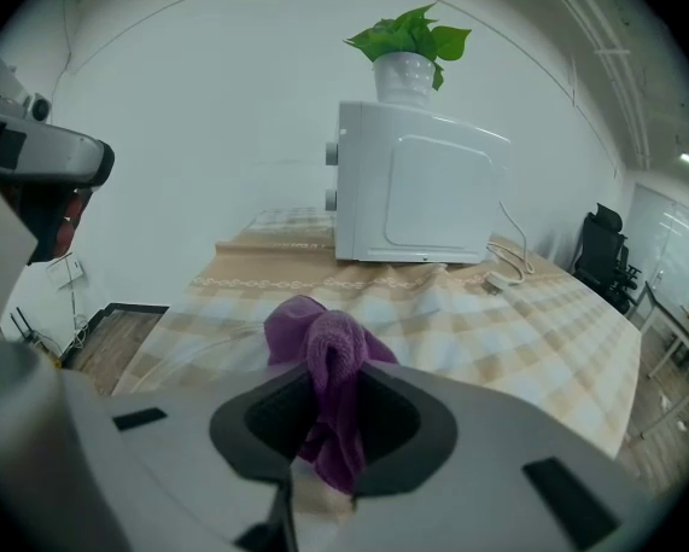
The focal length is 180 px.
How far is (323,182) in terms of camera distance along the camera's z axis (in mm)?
877

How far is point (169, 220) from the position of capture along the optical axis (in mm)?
820

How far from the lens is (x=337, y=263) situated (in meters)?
0.329

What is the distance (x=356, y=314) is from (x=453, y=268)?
0.230 metres

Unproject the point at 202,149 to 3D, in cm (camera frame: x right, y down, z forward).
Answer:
(-73.8, -66.2, 67.3)

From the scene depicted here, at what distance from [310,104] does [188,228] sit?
3.207 feet

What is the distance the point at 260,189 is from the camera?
2.764 feet

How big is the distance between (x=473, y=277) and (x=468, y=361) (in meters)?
0.207

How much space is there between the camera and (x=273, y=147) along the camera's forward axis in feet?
2.457

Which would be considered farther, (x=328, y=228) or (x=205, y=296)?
(x=328, y=228)

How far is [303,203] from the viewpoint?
3.010ft

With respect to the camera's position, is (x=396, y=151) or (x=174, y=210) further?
(x=174, y=210)

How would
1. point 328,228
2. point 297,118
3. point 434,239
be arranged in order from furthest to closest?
point 297,118
point 328,228
point 434,239

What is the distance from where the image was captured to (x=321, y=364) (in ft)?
0.282

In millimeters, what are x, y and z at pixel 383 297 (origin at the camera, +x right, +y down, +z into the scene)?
(53, 30, 249)

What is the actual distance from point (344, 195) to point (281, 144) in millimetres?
788

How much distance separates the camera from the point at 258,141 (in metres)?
0.721

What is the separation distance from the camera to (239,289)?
25.3cm

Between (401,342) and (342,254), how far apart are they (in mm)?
172

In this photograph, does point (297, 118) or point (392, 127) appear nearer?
point (392, 127)

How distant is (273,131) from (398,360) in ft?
3.394

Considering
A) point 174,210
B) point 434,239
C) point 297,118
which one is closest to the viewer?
point 434,239

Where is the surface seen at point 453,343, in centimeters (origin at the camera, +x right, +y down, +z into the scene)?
(12.1, 7.6, 18.2)
